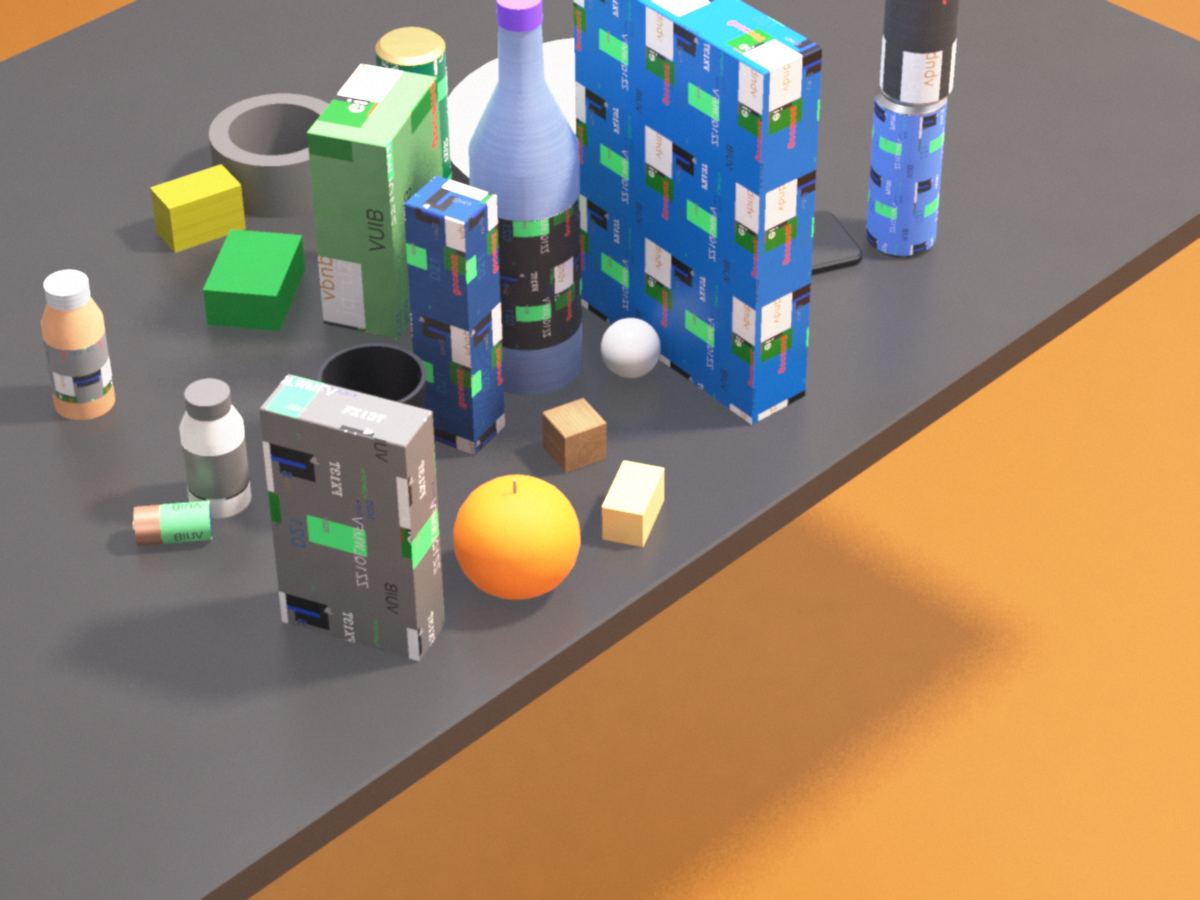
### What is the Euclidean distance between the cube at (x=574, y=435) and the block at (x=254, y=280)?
30 centimeters or so.

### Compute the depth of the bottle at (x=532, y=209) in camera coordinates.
Somewhere near 188 centimeters.

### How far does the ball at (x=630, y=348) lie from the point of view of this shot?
197 centimeters, roughly.

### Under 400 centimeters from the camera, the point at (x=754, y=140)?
Yep.

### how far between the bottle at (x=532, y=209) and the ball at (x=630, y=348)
They're about 14 centimeters apart.

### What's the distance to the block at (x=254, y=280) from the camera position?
It's 204 centimeters away.

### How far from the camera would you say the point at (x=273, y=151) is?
Approximately 223 centimeters.

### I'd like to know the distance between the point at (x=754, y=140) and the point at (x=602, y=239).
Straight line: 22 centimeters.

